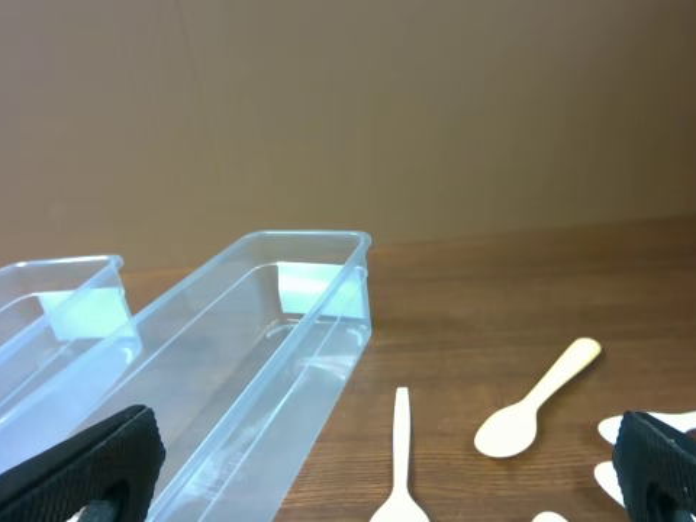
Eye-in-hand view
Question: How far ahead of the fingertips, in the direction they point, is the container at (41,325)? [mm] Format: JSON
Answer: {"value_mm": 229}

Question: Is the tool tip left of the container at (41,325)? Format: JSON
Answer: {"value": false}

